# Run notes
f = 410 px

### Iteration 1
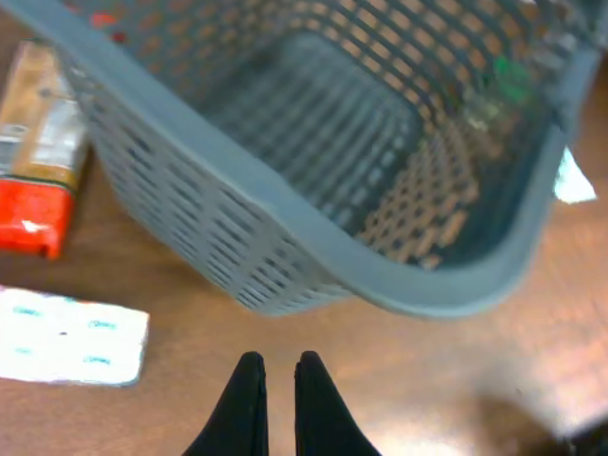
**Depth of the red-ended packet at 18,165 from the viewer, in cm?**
approx. 37.4 cm

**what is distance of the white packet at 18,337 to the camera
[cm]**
approx. 28.5 cm


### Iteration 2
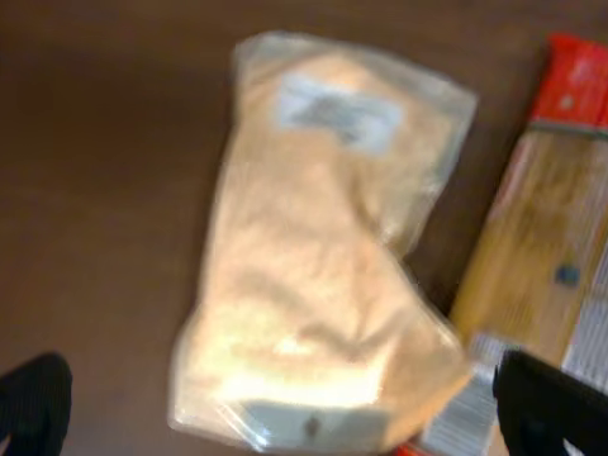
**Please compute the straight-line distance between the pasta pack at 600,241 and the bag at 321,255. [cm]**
approx. 14.0 cm

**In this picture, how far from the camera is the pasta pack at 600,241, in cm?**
approx. 20.7 cm


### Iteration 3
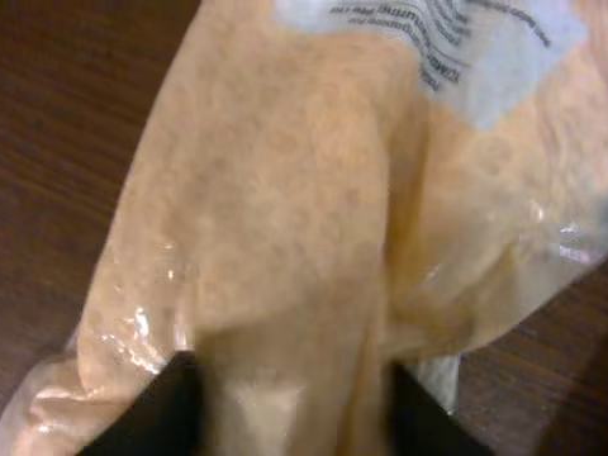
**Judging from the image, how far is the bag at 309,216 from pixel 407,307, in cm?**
approx. 3.2 cm

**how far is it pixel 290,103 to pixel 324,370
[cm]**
approx. 6.6 cm


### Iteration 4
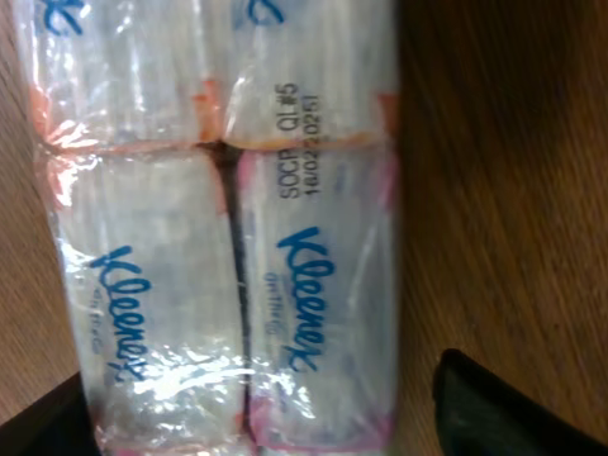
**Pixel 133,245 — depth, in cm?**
approx. 7.2 cm

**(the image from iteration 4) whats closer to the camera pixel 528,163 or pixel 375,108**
pixel 375,108

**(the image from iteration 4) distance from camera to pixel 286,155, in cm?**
approx. 7.0 cm

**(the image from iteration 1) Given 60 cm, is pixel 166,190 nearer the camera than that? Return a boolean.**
true

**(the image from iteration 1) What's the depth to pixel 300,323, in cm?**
approx. 42.7 cm

